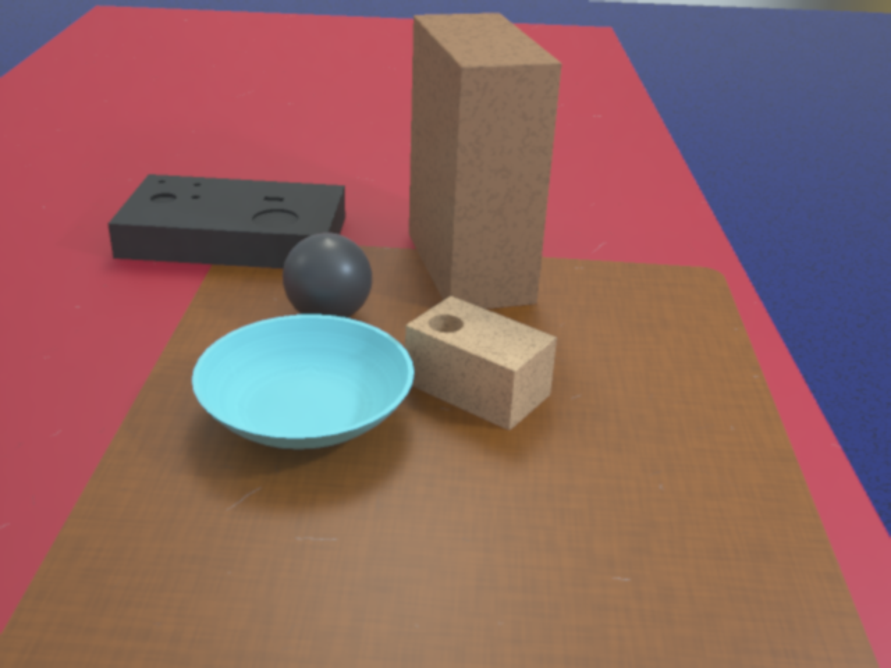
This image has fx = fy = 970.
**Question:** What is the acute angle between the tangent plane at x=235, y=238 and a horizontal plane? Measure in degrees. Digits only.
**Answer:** 89

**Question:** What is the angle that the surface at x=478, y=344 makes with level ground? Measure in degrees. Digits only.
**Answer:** 0

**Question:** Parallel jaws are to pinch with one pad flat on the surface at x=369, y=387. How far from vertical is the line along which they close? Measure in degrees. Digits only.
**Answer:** 32

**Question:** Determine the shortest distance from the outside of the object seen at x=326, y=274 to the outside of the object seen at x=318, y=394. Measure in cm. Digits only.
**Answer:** 2

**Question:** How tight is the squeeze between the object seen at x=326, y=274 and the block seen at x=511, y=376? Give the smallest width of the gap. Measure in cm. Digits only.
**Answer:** 7

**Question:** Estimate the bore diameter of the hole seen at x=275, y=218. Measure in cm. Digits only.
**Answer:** 4

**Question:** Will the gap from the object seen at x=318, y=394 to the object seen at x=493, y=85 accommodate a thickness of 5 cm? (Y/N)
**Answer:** Y

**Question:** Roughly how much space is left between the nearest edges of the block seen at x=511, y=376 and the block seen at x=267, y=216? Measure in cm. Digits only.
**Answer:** 15

